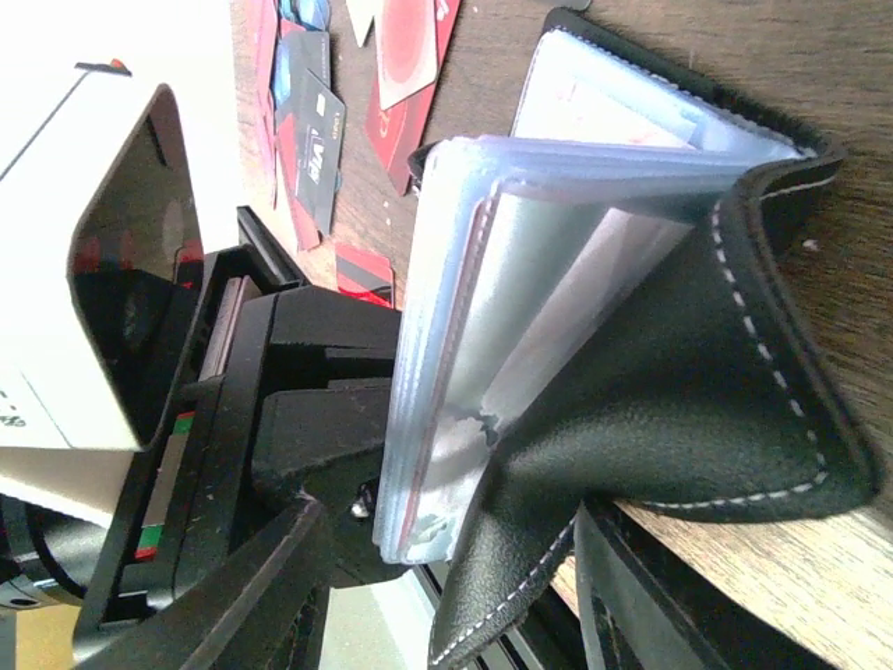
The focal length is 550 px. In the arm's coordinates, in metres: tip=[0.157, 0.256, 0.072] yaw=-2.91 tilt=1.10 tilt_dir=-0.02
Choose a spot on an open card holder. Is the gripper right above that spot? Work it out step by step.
Open card holder: at (698, 377)
Spot straight below the gripper: (504, 516)
Error right in the image ≈ 0.031 m
Error up in the image ≈ 0.034 m
Image right, in the arm's axes = (cos(yaw), sin(yaw)) = (cos(-2.91), sin(-2.91)) = (-0.973, -0.230)
Image up, in the arm's axes = (-sin(yaw), cos(yaw)) = (0.230, -0.973)
Move = error right × image right + error up × image up = 0.031 × (-0.973, -0.230) + 0.034 × (0.230, -0.973) = (-0.022, -0.040) m
Target = tip + move = (0.157, 0.256) + (-0.022, -0.040) = (0.135, 0.216) m
Length of the move = √((-0.022)² + (-0.040)²) = 0.046 m
Lined up (within 0.02 m)? 0.046 ≥ 0.02, so no
